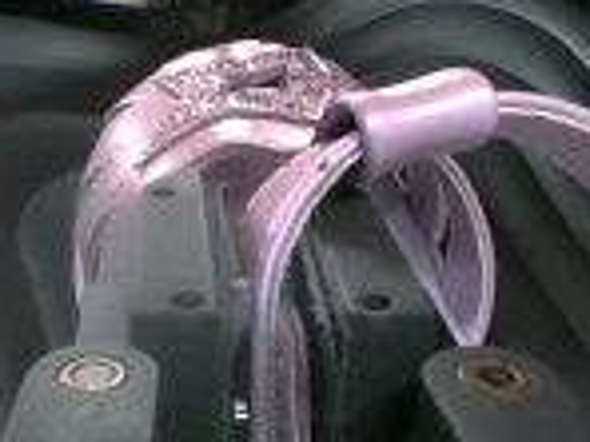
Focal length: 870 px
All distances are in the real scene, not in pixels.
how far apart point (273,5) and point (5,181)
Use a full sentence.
In the real scene, point (273,5) and point (5,181) are separated by 0.107 meters, point to point.
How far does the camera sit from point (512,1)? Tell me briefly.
The camera is separated from point (512,1) by 0.300 meters.
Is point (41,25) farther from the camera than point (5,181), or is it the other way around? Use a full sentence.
Of the pair point (41,25) and point (5,181), the one farther out is point (41,25).
